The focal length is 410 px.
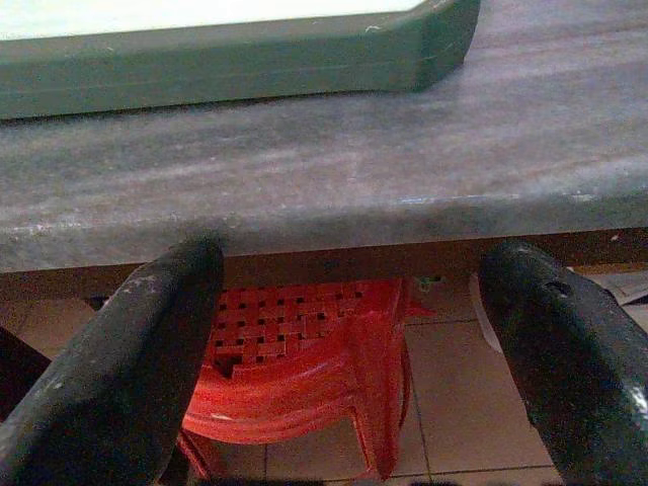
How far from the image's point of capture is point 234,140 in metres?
0.106

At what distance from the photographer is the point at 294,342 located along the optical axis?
0.336 m

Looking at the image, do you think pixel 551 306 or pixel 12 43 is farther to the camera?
pixel 12 43

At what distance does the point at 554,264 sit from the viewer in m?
0.083

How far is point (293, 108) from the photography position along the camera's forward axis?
111 mm

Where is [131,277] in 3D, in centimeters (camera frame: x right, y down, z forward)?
(-4.0, 0.7, 8.2)

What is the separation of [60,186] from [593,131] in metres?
0.133

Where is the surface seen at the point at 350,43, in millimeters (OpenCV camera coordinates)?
(5, -51, 103)

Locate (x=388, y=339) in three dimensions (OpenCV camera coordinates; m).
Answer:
(0.053, 0.085, 0.365)

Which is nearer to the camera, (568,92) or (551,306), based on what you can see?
(551,306)

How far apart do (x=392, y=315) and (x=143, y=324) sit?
0.301m

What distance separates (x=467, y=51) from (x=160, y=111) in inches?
3.63

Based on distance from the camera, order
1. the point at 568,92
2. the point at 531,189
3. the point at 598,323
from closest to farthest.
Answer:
the point at 598,323, the point at 531,189, the point at 568,92

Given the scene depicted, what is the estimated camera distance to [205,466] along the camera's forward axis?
569mm

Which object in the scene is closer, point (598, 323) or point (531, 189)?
point (598, 323)

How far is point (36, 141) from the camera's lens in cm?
11.1

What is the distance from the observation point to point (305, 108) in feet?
0.364

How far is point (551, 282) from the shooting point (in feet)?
0.250

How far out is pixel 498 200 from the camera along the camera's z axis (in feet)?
0.291

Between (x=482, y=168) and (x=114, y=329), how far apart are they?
3.22 inches

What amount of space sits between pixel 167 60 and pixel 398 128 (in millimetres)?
62

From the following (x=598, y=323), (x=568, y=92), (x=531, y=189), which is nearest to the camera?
(x=598, y=323)

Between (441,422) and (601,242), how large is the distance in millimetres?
730
